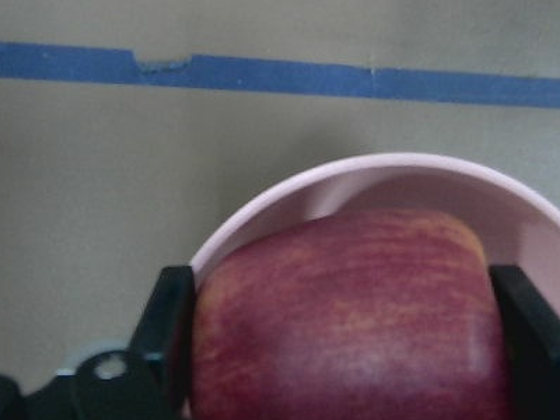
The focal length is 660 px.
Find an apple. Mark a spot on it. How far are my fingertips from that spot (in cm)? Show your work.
Where the fingertips would meet: at (340, 301), depth ≈ 15.9 cm
Apple: at (347, 347), depth ≈ 12.1 cm
Ahead = object depth - fingertip depth = 12.1 - 15.9 = -3.8 cm
Right of the fingertips ≈ -0.1 cm
Down from the fingertips ≈ 0.0 cm
Total distance = √(ahead² + right² + down²) = √((-3.8)² + (-0.1)² + 0.0²) = 3.8 cm
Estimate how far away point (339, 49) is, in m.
0.197
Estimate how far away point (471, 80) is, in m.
0.208
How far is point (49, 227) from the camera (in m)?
0.189
